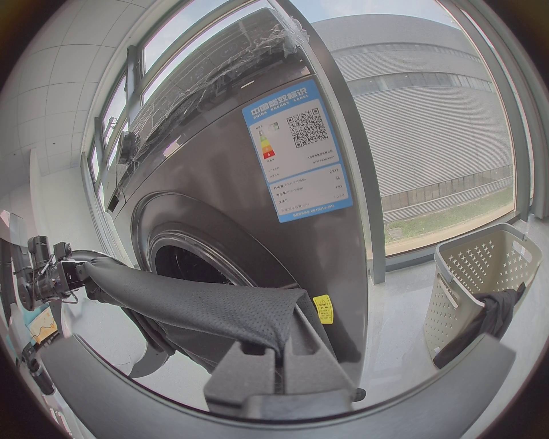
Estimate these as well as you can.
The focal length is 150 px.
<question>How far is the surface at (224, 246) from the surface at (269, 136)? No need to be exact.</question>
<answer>Around 14 cm.</answer>
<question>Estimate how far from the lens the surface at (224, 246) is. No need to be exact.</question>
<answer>Depth: 18 cm.</answer>
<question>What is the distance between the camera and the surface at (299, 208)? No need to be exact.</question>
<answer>Approximately 13 cm.</answer>
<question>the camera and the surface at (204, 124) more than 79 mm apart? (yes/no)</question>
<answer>yes</answer>
